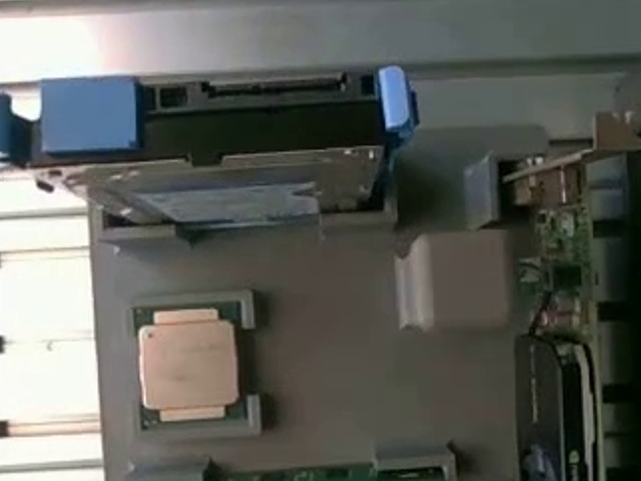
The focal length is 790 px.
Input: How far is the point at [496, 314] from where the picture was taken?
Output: I'd say 9.0 in.
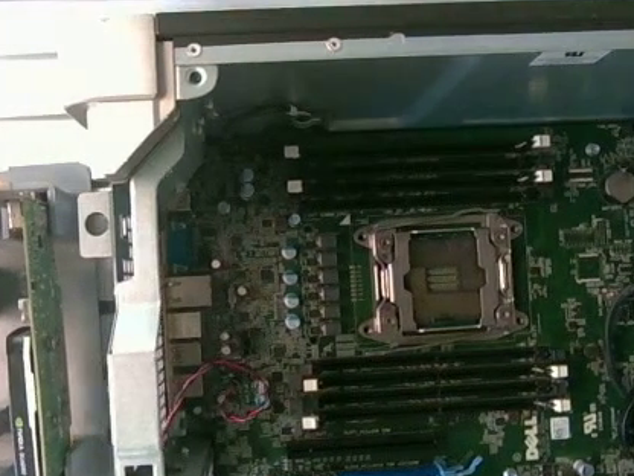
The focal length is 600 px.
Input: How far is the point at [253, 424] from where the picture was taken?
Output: I'd say 13.8 in.
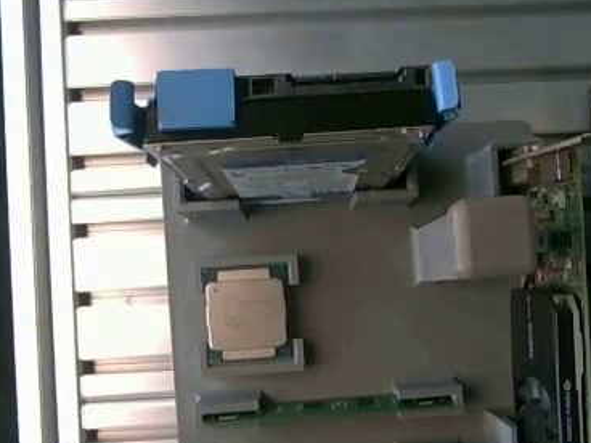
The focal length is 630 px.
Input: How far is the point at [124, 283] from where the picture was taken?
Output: I'd say 14.6 in.
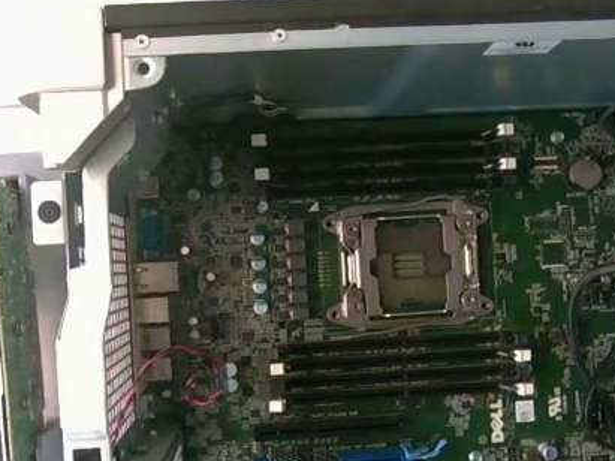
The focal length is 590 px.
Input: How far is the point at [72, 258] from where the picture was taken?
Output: I'd say 8.7 in.
